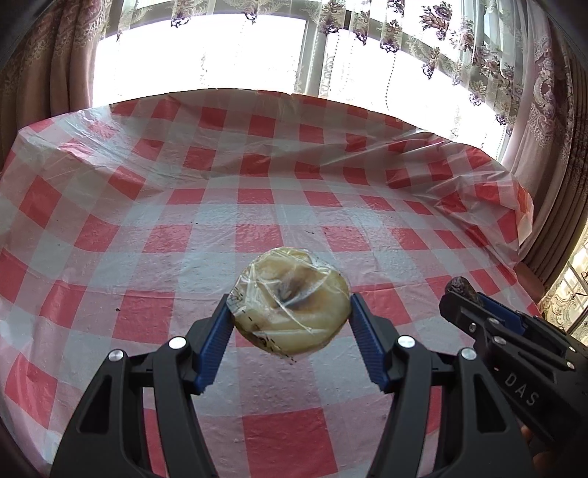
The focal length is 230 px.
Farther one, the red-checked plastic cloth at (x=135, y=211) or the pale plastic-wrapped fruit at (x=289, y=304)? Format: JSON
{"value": "red-checked plastic cloth"}
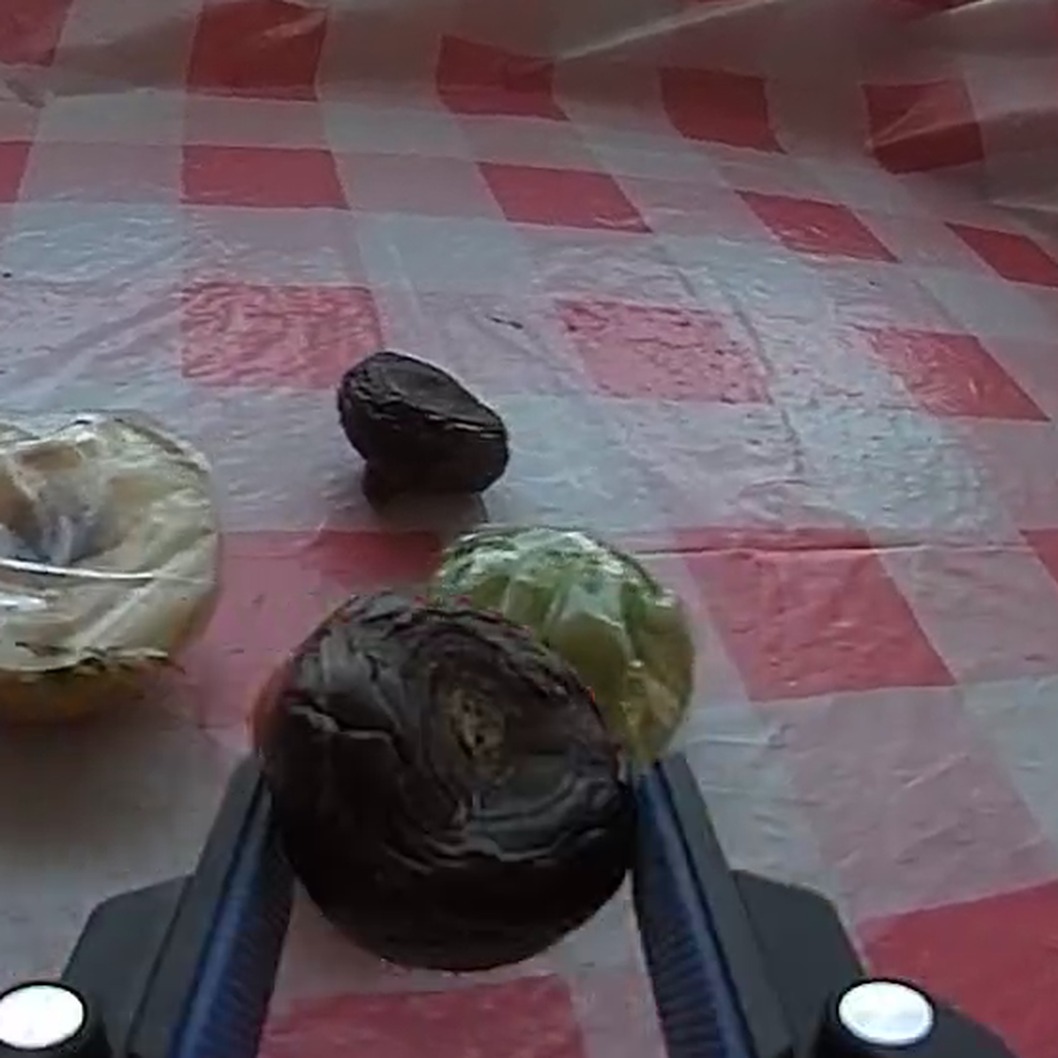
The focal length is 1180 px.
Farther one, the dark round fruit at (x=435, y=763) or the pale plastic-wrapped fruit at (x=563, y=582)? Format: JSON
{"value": "pale plastic-wrapped fruit"}
